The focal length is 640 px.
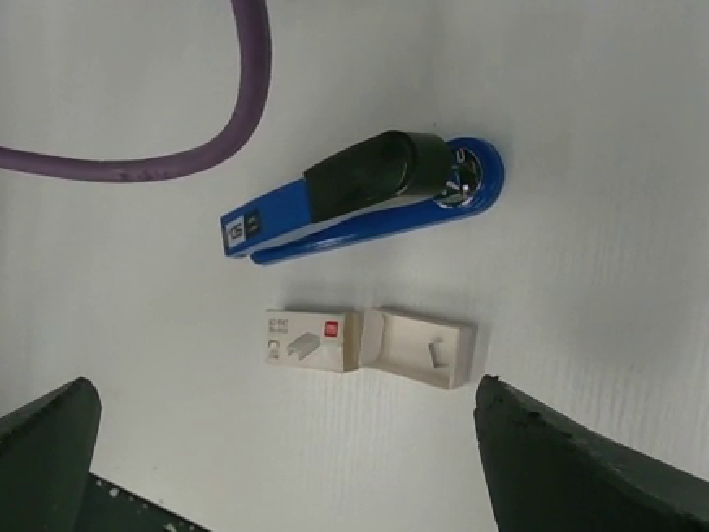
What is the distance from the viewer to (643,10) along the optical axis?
271 mm

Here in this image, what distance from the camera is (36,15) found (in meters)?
0.501

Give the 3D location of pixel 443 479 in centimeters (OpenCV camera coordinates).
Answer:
(4.4, 10.7, 31.8)

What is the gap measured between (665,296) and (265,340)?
0.213 metres

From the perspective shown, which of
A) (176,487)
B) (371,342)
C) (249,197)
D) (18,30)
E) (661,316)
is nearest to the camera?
(661,316)

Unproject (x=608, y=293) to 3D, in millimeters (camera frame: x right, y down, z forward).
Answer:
(107, 12, 278)

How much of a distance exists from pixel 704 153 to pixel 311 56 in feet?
0.661

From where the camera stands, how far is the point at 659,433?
0.877 ft

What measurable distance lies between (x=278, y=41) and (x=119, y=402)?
27.7 centimetres

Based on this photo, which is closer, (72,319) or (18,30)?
(72,319)

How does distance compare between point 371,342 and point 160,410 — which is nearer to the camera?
point 371,342

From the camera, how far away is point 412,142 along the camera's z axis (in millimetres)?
254

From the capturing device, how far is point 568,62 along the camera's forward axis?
28.7cm

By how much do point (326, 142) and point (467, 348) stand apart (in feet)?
0.445

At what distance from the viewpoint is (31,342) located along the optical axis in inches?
20.31

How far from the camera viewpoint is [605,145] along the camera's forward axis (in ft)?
0.915

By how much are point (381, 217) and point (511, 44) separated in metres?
0.098

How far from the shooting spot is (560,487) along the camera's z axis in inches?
4.09

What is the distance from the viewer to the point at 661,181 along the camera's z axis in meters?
0.268

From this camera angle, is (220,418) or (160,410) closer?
(220,418)

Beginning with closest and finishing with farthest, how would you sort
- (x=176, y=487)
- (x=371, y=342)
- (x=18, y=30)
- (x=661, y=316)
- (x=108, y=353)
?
1. (x=661, y=316)
2. (x=371, y=342)
3. (x=176, y=487)
4. (x=108, y=353)
5. (x=18, y=30)

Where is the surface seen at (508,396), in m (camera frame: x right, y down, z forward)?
(0.031, 0.027, 0.132)

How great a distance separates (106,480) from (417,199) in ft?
1.143
